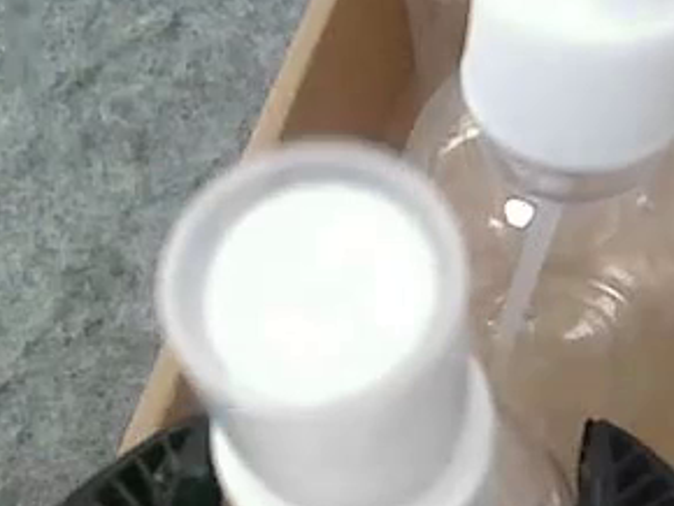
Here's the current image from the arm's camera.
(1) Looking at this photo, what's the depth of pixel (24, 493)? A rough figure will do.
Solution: Looks like 23cm.
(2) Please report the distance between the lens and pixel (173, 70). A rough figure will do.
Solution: It's roughly 26cm from the lens.
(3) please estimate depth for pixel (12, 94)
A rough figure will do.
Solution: The camera is 27cm from pixel (12, 94).
